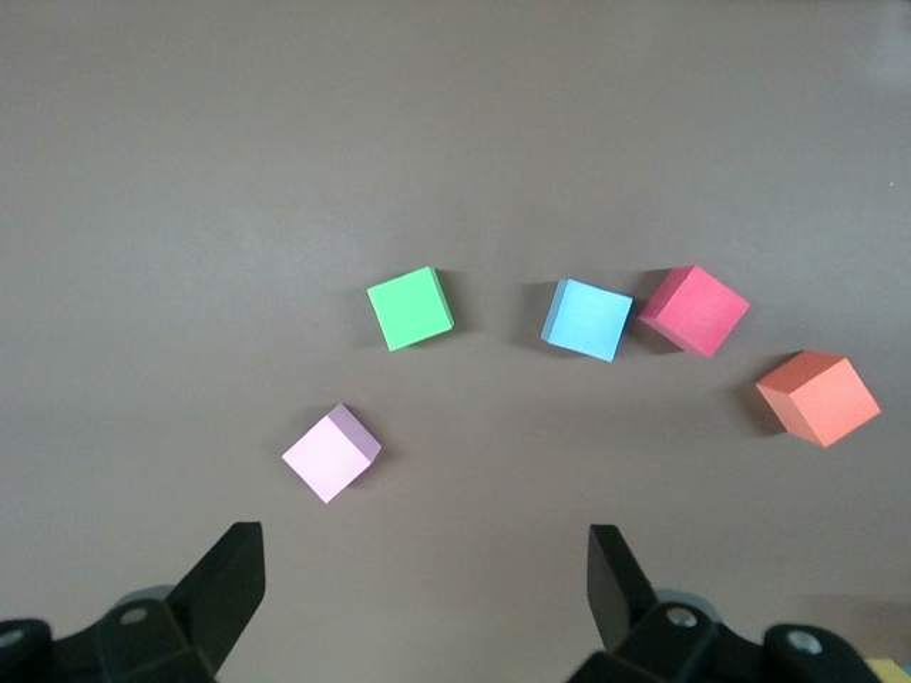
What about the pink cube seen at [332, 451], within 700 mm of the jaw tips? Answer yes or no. yes
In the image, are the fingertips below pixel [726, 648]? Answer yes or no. no
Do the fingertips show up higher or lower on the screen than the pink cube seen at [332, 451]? lower
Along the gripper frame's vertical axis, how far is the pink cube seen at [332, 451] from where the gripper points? down 65 mm
